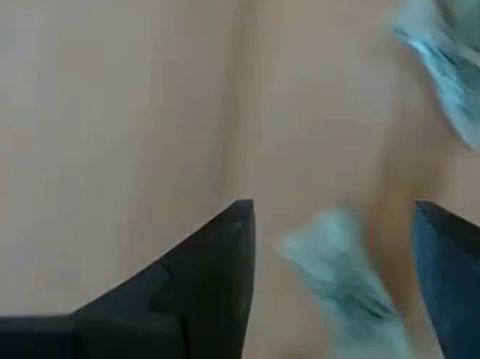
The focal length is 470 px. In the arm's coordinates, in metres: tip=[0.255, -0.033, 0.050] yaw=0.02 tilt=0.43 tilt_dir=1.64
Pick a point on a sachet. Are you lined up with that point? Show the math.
Sachet: at (342, 289)
Where the gripper would land: (325, 207)
Offset right in the image ≈ 0.005 m
Offset up in the image ≈ -0.028 m
Image right, in the arm's axes = (cos(yaw), sin(yaw)) = (cos(0.02), sin(0.02)) = (1.000, 0.020)
Image up, in the arm's axes = (-sin(yaw), cos(yaw)) = (-0.020, 1.000)
Move = offset right · image right + offset up · image up = 0.005 · (1.000, 0.020) + (-0.028) · (-0.020, 1.000) = (0.006, -0.028) m
New position = tip + move = (0.255, -0.033) + (0.006, -0.028) = (0.261, -0.061) m
Length of the move = √(0.006² + (-0.028)²) = 0.029 m
Lined up (within 0.02 m)? 0.029 ≥ 0.02, so no
